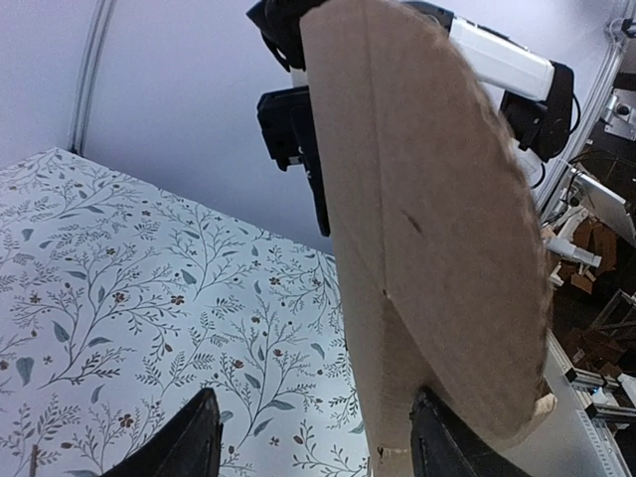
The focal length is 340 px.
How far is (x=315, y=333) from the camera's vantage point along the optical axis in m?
0.451

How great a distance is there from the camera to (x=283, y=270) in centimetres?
55.0

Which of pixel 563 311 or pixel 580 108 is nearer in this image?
pixel 580 108

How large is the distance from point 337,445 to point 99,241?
1.336ft

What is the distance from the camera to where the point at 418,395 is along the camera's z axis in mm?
89

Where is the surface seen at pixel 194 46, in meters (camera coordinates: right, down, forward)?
(-0.233, -0.360, 0.557)

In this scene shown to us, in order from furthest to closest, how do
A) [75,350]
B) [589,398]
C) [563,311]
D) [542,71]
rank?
[563,311] → [589,398] → [542,71] → [75,350]

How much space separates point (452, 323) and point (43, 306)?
15.90 inches

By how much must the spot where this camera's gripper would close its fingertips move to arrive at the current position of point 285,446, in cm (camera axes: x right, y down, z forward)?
(-2.9, 15.7, 19.4)

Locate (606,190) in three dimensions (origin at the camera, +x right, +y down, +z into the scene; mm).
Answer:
(670, -98, 576)

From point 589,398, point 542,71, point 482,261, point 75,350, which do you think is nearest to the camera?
point 482,261

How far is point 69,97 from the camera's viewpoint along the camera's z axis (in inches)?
22.10

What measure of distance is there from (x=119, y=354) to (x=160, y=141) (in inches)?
19.05

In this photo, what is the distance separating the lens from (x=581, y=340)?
2.216 meters

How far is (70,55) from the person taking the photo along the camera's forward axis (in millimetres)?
501

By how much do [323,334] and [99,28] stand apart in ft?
2.423

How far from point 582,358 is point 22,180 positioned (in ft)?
11.301

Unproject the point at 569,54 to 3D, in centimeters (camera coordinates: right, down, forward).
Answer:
(53.2, -37.3, 50.0)

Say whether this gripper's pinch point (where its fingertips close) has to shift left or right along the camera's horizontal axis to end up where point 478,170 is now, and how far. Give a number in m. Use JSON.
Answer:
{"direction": "right", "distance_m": 0.031}

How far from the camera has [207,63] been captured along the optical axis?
1.874 feet

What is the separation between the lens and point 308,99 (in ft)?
0.662

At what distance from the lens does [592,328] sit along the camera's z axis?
7.791 feet

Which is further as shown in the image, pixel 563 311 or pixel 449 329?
pixel 563 311

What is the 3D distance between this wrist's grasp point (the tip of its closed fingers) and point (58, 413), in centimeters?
27.5

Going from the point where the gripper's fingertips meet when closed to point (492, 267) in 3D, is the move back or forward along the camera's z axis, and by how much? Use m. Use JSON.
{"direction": "back", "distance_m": 0.029}

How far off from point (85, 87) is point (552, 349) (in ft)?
4.139

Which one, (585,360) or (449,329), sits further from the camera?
(585,360)
